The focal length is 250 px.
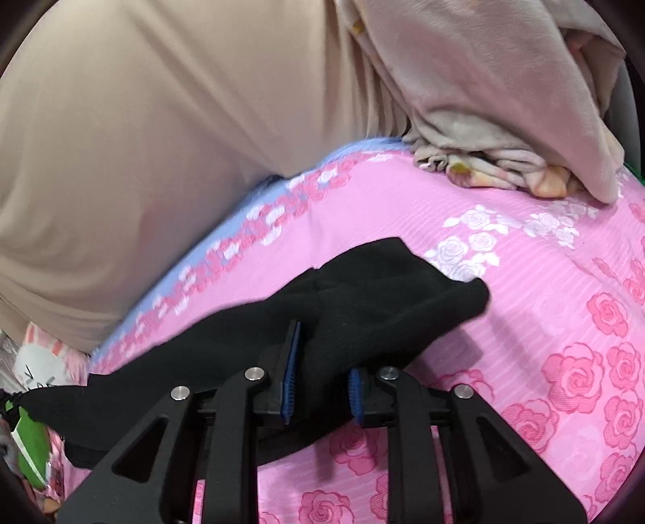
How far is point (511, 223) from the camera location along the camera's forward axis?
0.461ft

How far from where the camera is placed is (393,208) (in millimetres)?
231

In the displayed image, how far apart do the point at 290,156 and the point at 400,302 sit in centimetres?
37.2

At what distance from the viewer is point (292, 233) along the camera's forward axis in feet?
1.02

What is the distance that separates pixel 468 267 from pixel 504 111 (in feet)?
0.67

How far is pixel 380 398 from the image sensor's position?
0.07 meters

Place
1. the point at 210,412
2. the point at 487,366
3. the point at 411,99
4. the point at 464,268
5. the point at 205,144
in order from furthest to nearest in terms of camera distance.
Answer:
the point at 205,144
the point at 411,99
the point at 464,268
the point at 487,366
the point at 210,412

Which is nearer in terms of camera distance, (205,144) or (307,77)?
(307,77)

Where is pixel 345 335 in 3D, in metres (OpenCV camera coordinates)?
(0.010, 0.031, 0.102)

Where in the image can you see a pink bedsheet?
(544, 282)

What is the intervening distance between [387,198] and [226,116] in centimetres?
30.4

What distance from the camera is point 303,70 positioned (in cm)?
31.8

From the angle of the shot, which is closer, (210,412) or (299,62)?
(210,412)

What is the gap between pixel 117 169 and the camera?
31.2cm

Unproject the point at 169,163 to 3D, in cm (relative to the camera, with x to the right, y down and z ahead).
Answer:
(-27.6, -17.8, 36.2)

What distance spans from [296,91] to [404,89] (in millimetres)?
174

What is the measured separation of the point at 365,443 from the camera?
101mm

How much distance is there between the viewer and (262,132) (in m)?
0.37
